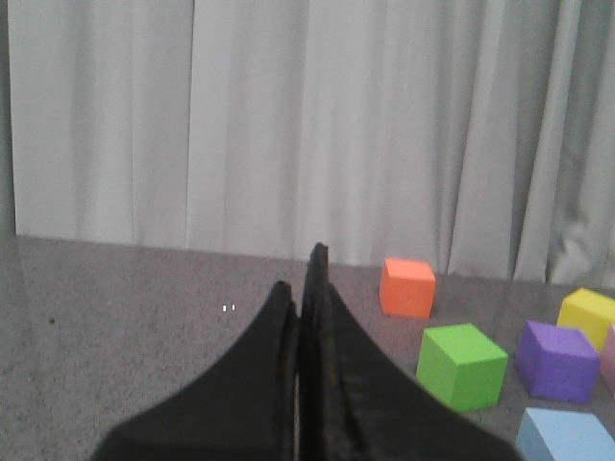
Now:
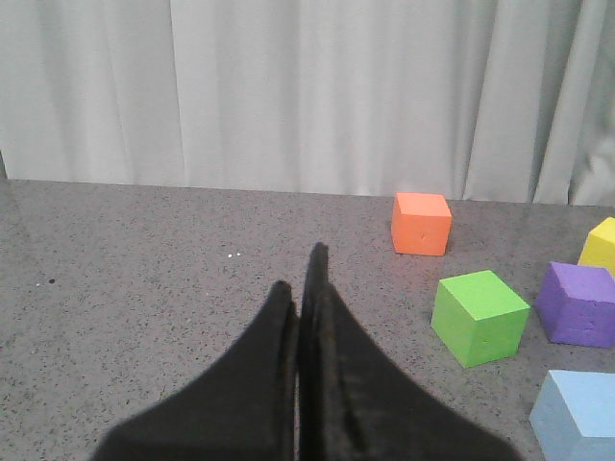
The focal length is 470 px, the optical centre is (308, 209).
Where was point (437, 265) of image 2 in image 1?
[423, 326]
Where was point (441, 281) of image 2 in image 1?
[425, 332]
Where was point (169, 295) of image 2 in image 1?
[164, 338]
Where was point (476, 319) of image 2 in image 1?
[457, 363]
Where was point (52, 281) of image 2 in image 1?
[52, 321]
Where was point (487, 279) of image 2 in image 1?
[468, 330]
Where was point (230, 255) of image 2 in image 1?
[224, 308]
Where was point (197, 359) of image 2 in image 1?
hidden
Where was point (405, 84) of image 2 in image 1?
[394, 164]
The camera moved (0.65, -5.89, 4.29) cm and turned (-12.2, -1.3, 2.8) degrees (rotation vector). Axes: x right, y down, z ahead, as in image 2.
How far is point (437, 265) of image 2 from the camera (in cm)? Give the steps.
Match in image 1: (423, 326)
Lens distortion: small
With the camera's turn undone = (423, 326) rotated by (12.2, 1.3, -2.8) degrees = (434, 218)
Shift in y = 218 - 265 = -47 px
Pixels from centre = 218 - 209 = 9 px
Depth = (focal length * move down - pixels from centre * move ahead) / shift = (470 * (-5.89) - 9 * 4.29) / (-47) = (-2768.3 - 38.61) / (-47) = -2806.91 / (-47) = 59.7 cm
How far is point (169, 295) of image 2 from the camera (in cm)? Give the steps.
Match in image 1: (164, 338)
Lens distortion: small
With the camera's turn undone = (164, 338) rotated by (12.2, 1.3, -2.8) degrees = (184, 241)
Shift in y = 241 - 295 = -54 px
Pixels from centre = 241 - 209 = 32 px
Depth = (focal length * move down - pixels from centre * move ahead) / shift = (470 * (-5.89) - 32 * 4.29) / (-54) = (-2768.3 - 137.28) / (-54) = -2905.58 / (-54) = 53.8 cm
